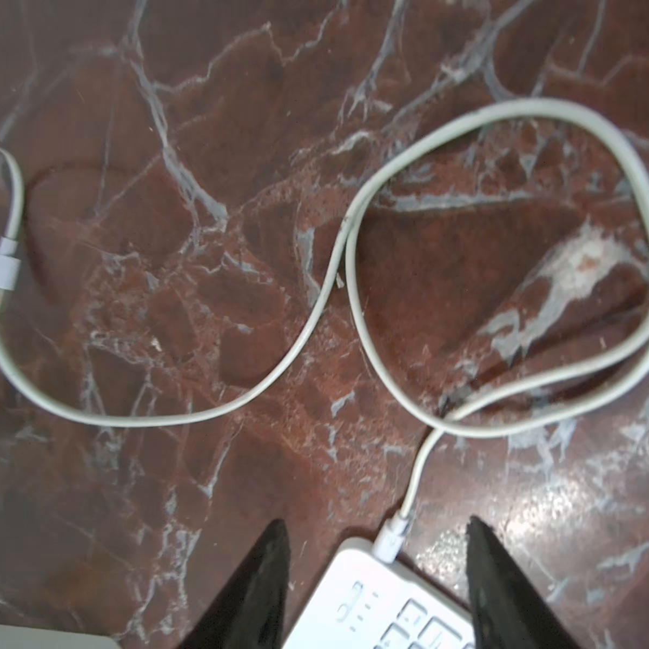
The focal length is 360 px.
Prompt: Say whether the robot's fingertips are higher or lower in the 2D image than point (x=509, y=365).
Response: lower

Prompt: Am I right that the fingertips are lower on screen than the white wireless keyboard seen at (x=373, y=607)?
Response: no

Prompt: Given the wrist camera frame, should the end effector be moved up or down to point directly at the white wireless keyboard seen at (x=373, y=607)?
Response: down

